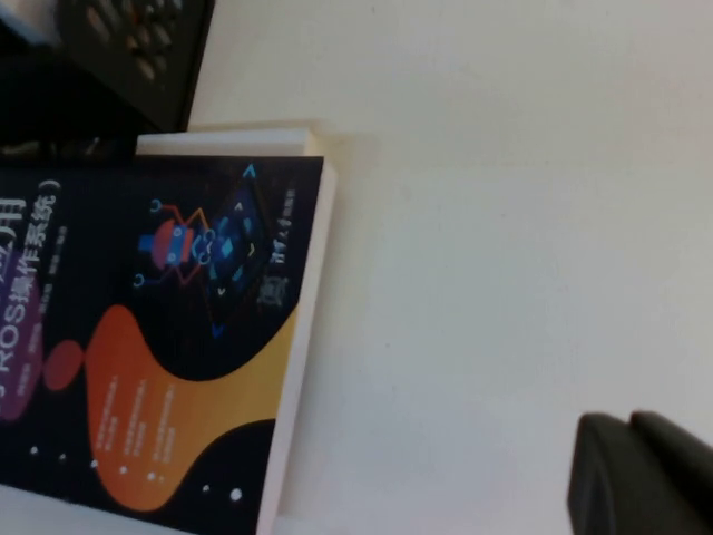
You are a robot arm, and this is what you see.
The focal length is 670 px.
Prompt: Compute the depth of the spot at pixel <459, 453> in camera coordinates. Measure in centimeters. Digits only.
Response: 28.0

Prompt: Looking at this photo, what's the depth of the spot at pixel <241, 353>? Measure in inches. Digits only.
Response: 12.0

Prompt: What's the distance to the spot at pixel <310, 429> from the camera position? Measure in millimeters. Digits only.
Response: 306

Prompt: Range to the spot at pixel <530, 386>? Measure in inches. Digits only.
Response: 10.9

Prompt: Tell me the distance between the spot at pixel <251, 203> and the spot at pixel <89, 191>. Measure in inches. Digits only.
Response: 4.1

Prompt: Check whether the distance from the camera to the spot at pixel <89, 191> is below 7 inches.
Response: nope

